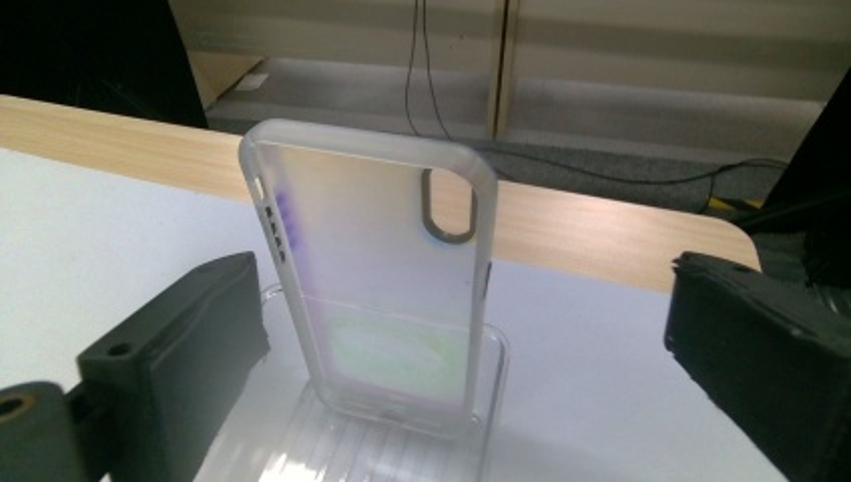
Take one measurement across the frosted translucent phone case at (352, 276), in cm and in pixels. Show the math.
True span ~ 7.5 cm
Endpoints: (277, 267), (485, 293)
Span in the image = sqrt((485 - 277)**2 + (293 - 267)**2) = 210 px
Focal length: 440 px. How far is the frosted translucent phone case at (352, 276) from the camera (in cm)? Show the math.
Depth = focal length * true span / span in the image = 440 * 7.5 / 210 = 15.7 cm
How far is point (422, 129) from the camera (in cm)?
163.4
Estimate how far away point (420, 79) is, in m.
1.529
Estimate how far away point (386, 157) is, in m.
0.111
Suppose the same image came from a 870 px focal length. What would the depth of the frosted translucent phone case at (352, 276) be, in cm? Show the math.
Depth = focal length * true span / span in the image = 870 * 7.5 / 210 = 31.1 cm
